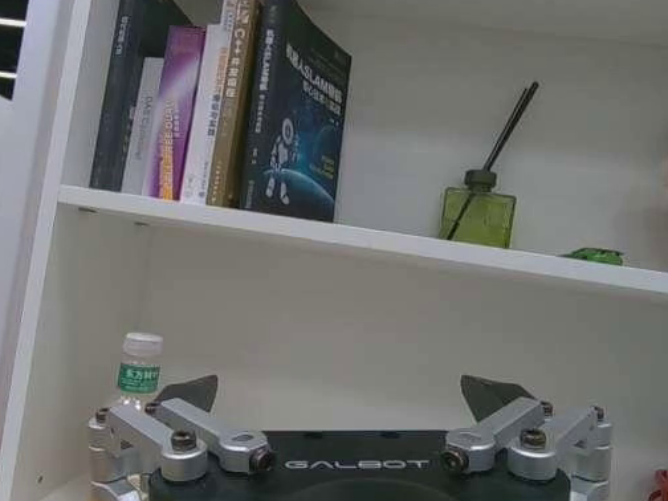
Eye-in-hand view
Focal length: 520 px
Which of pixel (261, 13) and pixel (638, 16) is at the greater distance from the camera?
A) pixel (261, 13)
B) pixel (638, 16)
B
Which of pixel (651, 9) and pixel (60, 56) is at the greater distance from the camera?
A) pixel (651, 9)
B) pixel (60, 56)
B
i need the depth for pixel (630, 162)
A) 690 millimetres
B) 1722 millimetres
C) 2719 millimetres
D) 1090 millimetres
A
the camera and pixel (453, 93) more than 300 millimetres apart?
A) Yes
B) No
A
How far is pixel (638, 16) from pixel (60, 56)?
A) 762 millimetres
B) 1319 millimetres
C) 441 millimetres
A
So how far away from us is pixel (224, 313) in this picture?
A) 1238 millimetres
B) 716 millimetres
B
